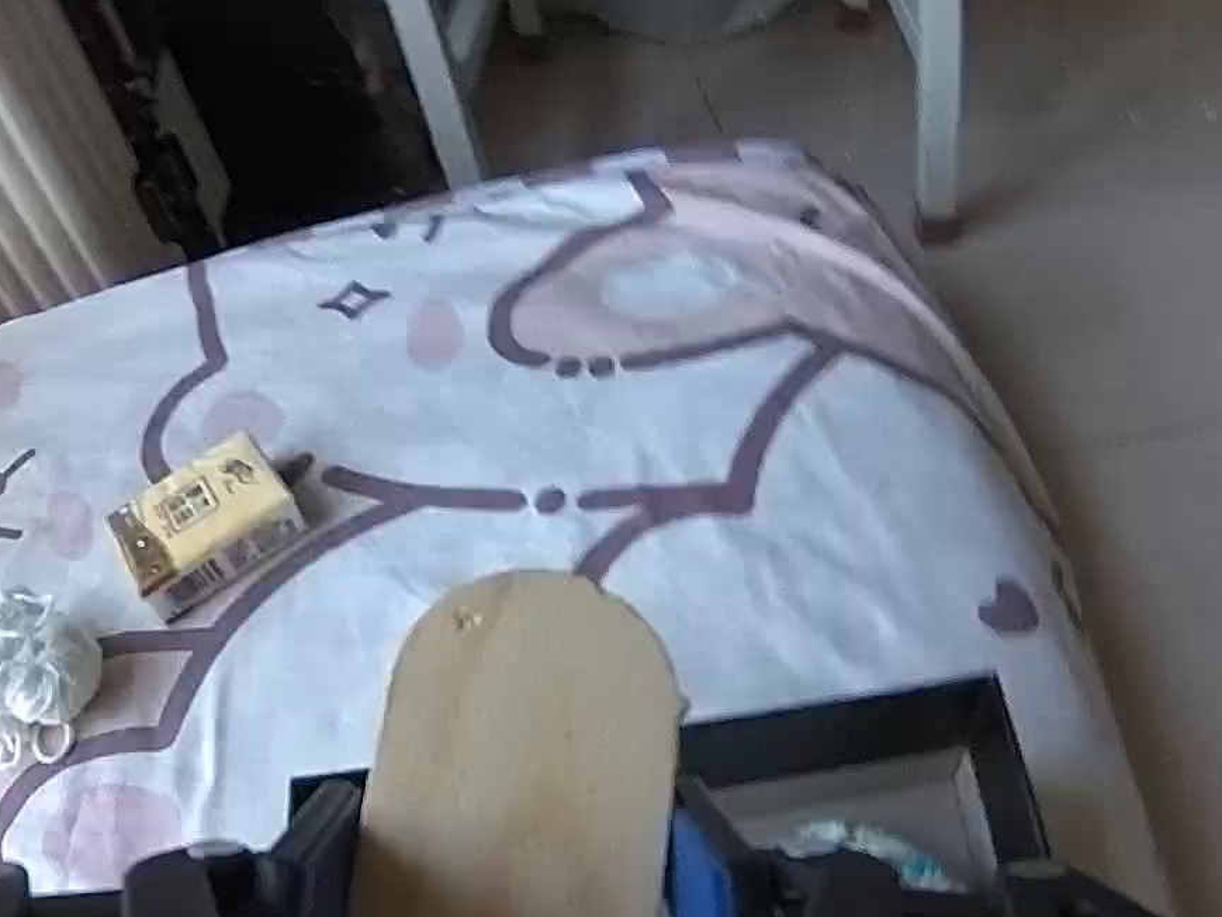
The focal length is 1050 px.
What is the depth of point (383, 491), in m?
0.443
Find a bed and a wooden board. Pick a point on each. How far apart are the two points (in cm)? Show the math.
Bed: at (779, 445), depth ≈ 41.0 cm
Wooden board: at (512, 838), depth ≈ 12.2 cm
Offset in the image plane ≈ 13.0 cm
Depth offset = 41.0 − 12.2 = 28.8 cm
Total distance = √(offset in the image plane² + depth offset²) = √(13.0² + 28.8²) = 31.6 cm
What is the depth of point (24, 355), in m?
0.567
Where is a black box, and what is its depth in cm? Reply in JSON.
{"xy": [990, 754], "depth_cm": 26.6}
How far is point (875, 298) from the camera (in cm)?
46.2
